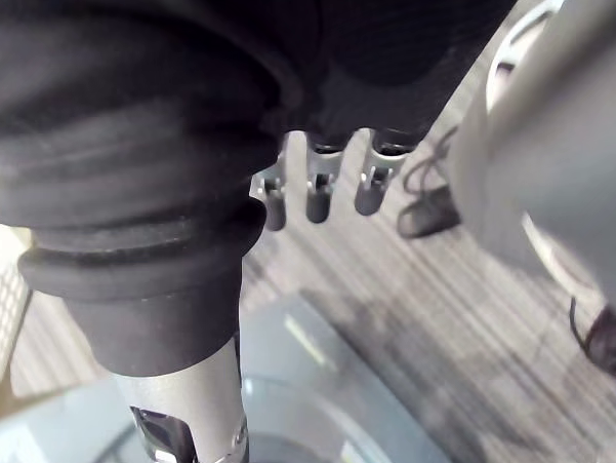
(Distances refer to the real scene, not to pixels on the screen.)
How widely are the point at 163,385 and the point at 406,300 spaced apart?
589 mm

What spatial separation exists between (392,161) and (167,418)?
0.132 m

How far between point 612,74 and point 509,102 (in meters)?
0.050

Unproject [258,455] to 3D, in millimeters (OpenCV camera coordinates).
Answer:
(-55, 249, 336)

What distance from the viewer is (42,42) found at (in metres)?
0.037

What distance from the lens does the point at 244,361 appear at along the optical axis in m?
0.415

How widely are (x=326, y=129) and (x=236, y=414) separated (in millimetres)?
87

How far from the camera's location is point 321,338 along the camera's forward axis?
0.582 metres

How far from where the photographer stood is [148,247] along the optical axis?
5.2 cm

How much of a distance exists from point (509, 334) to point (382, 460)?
11.89 inches

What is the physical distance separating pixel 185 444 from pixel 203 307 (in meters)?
0.036

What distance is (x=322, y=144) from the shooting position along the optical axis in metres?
0.148

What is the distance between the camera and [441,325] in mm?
579

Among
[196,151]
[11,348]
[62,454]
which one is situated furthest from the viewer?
[11,348]

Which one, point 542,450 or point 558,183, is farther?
point 542,450

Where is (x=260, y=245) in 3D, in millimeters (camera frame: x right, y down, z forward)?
(-108, 33, 709)

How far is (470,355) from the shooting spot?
0.563 metres

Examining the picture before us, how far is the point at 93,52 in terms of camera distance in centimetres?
3.9

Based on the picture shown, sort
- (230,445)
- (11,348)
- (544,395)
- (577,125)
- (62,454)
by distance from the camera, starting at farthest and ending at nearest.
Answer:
(544,395)
(11,348)
(62,454)
(577,125)
(230,445)

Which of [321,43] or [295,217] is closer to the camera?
[321,43]

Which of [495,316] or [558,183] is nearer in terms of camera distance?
[558,183]

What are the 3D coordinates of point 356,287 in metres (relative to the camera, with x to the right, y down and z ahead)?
(0.099, 0.116, 0.635)

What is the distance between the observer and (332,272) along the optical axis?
25.66 inches
